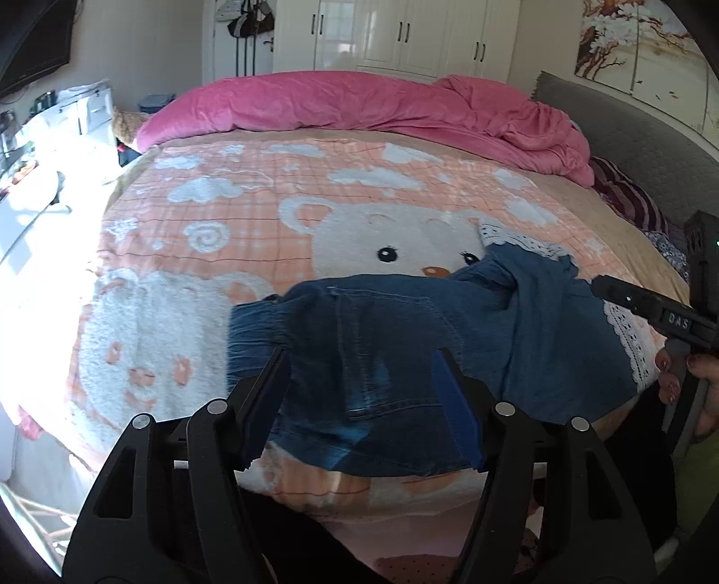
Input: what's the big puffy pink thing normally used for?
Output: it's used to keep someone warm while they sleep.
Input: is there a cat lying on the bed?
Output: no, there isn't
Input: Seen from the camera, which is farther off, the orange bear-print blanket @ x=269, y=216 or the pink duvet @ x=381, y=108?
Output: the pink duvet
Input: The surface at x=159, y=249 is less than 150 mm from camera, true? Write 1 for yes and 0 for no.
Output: 0
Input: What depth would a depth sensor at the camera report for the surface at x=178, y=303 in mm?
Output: 236 mm
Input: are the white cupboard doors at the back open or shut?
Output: they're shut
